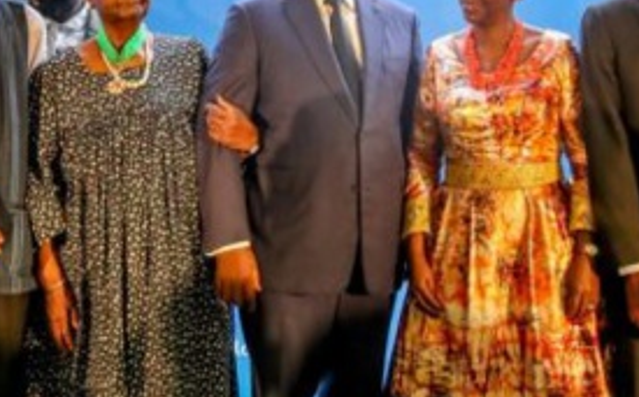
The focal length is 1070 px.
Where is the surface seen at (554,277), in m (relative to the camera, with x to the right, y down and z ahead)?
(0.59, 0.20, 2.75)

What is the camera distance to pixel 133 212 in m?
2.85

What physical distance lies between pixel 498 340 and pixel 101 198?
3.64 feet

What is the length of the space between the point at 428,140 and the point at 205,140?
23.6 inches

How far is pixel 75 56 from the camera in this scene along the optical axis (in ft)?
9.40

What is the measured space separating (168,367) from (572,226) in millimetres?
1134

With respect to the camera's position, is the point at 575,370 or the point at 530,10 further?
the point at 530,10

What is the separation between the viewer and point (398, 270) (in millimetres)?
2973

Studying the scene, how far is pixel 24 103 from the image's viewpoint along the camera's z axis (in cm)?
279

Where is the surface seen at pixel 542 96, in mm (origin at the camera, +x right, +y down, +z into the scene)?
(566, -260, 2756)

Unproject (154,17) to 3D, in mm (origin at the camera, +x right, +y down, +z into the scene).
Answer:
(-617, -677, 3979)

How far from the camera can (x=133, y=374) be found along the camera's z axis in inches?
114

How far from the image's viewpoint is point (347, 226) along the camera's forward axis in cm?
285

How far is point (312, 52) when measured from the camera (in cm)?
287

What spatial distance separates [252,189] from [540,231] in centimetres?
77

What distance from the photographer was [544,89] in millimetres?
2760

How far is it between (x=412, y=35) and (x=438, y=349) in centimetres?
88

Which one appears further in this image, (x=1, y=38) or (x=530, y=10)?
(x=530, y=10)

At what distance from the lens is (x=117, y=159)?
2842 mm

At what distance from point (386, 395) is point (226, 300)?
55 centimetres
